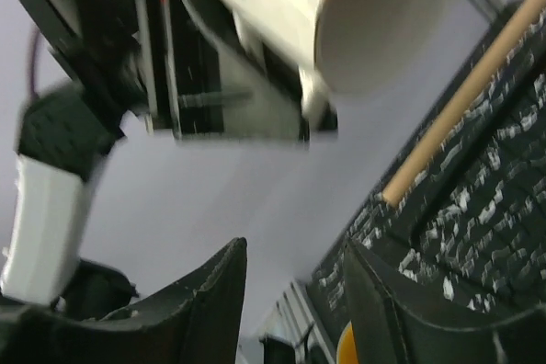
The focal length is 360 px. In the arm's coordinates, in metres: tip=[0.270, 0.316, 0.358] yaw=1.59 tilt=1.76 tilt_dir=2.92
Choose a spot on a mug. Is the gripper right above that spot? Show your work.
Mug: at (346, 359)
Going straight down, the gripper lands: below the image
Error right in the image ~ -0.192 m
Error up in the image ~ 0.144 m
Image right, in the arm's axes = (cos(yaw), sin(yaw)) = (cos(1.59), sin(1.59)) = (-0.019, 1.000)
Image up, in the arm's axes = (-sin(yaw), cos(yaw)) = (-1.000, -0.019)
Move = error right * image right + error up * image up = -0.192 * (-0.019, 1.000) + 0.144 * (-1.000, -0.019) = (-0.140, -0.195) m
Goal = tip + move = (0.270, 0.316) + (-0.140, -0.195) = (0.130, 0.121) m
Length of the move = sqrt((-0.140)**2 + (-0.195)**2) = 0.240 m
Lined up (within 0.02 m)? 0.240 >= 0.02, so no
